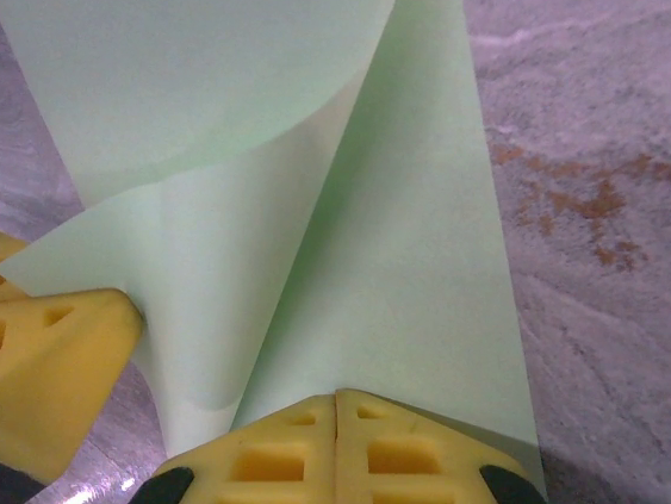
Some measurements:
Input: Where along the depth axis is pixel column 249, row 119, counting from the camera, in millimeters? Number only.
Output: 79
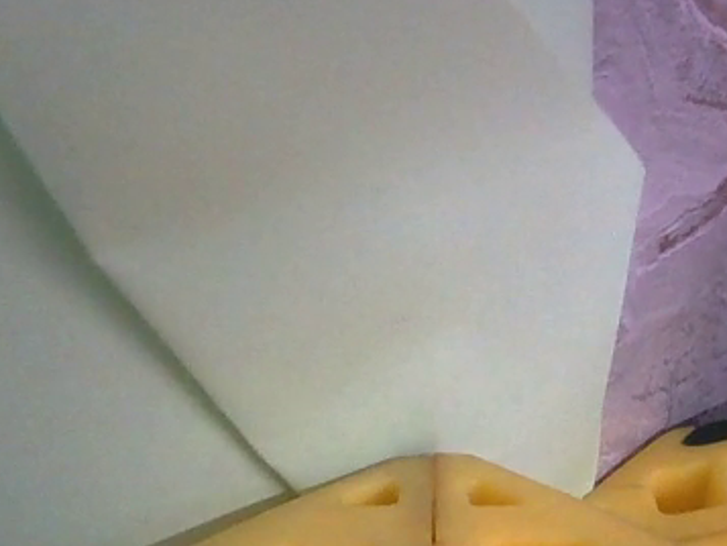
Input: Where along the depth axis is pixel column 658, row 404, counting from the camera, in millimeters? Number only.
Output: 132
